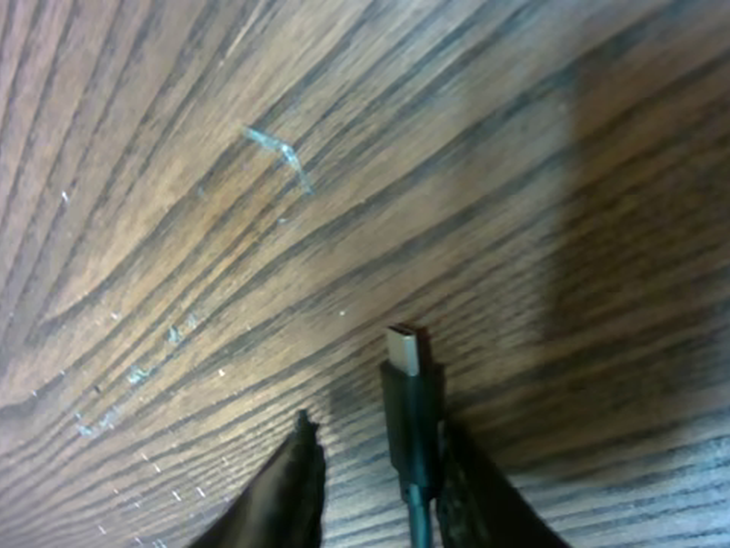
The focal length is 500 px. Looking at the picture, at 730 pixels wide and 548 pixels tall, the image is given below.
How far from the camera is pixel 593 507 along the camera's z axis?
8.6 cm

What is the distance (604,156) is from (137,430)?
0.466 ft

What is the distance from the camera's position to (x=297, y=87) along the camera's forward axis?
8.3 centimetres

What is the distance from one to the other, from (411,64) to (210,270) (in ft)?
0.201

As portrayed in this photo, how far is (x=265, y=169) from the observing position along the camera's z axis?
0.300 ft

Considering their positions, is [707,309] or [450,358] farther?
[450,358]

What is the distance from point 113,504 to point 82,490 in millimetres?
16

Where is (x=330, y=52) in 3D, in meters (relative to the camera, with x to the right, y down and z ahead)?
(-0.005, -0.035, 0.078)

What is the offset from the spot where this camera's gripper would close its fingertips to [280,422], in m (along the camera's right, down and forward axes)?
(-0.025, 0.000, 0.022)

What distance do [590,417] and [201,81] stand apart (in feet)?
0.295

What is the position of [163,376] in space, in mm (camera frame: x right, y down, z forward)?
(-52, 27, 131)

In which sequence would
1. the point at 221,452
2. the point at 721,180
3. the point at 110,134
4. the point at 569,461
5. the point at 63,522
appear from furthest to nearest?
the point at 63,522 > the point at 221,452 > the point at 110,134 > the point at 569,461 > the point at 721,180

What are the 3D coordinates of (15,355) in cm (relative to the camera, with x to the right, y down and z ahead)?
(-11.1, 2.6, 16.3)

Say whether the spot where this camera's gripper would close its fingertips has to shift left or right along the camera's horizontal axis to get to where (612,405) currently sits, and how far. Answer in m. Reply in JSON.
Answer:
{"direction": "right", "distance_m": 0.035}

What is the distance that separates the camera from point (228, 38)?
0.280ft

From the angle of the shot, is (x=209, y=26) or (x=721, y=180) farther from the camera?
(x=209, y=26)

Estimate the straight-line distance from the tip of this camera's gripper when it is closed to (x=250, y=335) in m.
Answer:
0.040

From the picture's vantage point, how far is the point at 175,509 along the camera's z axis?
154mm

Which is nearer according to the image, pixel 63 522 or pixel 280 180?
pixel 280 180

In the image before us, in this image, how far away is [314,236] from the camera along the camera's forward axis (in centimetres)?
9.2

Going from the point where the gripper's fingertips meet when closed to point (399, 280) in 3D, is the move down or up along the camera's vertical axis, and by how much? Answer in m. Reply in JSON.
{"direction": "up", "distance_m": 0.033}

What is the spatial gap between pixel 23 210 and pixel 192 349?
5.8 centimetres

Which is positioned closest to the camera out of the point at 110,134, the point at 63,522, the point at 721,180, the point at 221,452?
the point at 721,180

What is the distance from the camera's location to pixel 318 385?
0.106m

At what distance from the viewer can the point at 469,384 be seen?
0.088 metres

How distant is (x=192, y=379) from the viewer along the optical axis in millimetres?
125

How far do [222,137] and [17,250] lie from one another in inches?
3.33
